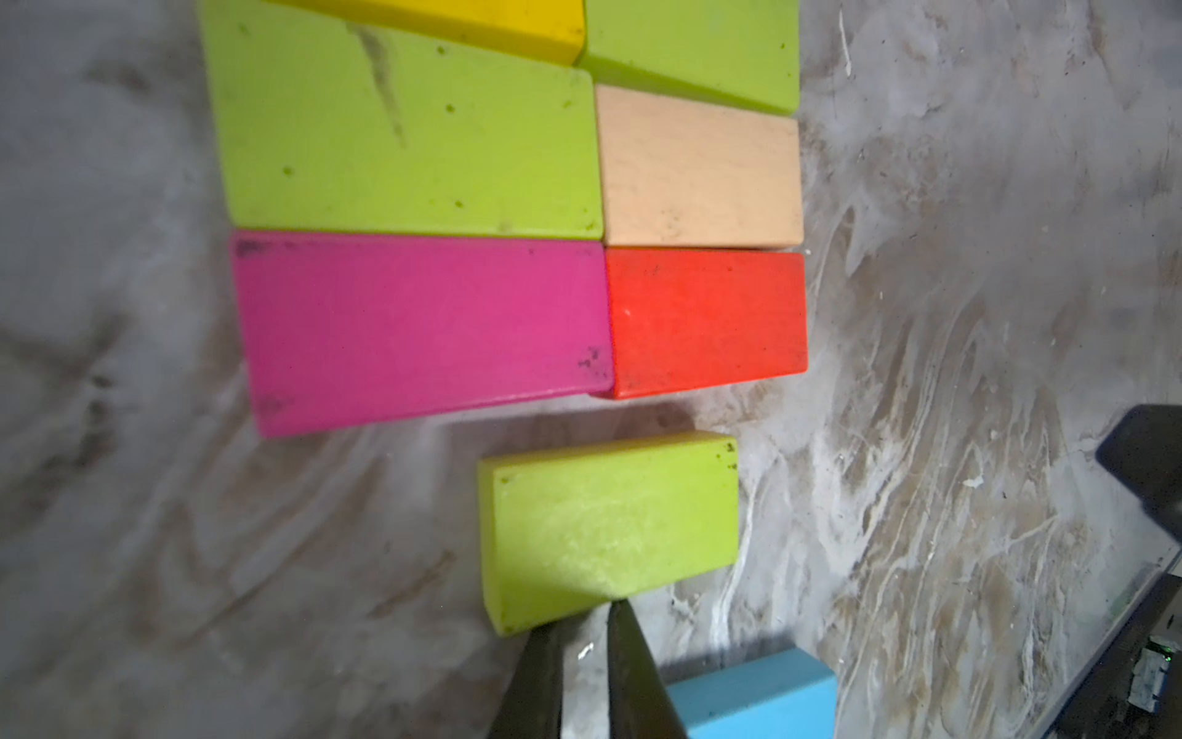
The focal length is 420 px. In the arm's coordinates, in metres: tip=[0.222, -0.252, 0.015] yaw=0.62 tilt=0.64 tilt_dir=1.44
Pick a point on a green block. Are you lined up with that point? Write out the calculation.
Green block: pixel (605, 521)
Where the gripper would land if it went straight down: (576, 606)
Gap right in the picture ≈ -0.001 m
Gap up in the picture ≈ 0.023 m
Picture right, in the arm's axes = (cos(yaw), sin(yaw)) = (cos(0.62), sin(0.62)) = (0.814, 0.581)
Picture up, in the arm's axes = (-sin(yaw), cos(yaw)) = (-0.581, 0.814)
Move = gap right × picture right + gap up × picture up = -0.001 × (0.814, 0.581) + 0.023 × (-0.581, 0.814) = (-0.014, 0.018) m
New position = tip + move = (0.222, -0.252) + (-0.014, 0.018) = (0.208, -0.234) m
Length of the move = √((-0.014)² + 0.018²) = 0.023 m
Lined up (within 0.02 m)? 0.023 ≥ 0.02, so no
